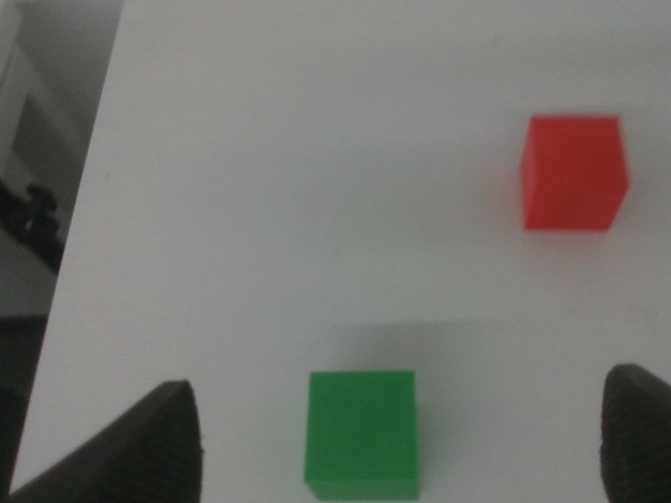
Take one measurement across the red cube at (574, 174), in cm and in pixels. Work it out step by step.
Actual span ≈ 7.0 cm
Edge pixels: (574, 114), (574, 231)
Span in pixels = 231 - 114 = 117 px
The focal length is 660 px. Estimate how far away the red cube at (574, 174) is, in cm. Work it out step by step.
Depth = focal length × actual span / span in pixels = 660 × 7.0 / 117 = 39.5 cm
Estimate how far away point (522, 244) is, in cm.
40.1
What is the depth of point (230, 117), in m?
0.47
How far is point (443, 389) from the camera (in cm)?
36.0
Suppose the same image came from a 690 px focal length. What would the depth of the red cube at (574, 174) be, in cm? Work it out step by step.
Depth = focal length × actual span / span in pixels = 690 × 7.0 / 117 = 41.3 cm
